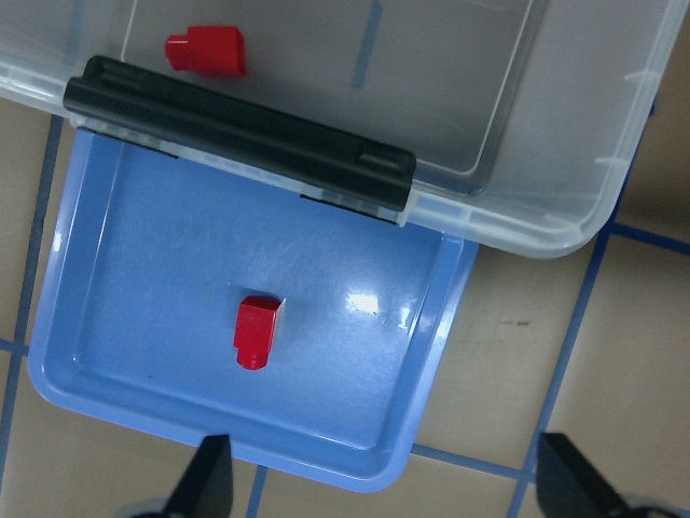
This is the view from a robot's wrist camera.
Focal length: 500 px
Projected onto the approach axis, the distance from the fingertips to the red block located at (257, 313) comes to 25.1 centimeters.
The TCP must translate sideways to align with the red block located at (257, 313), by 8.7 centimeters to the left.
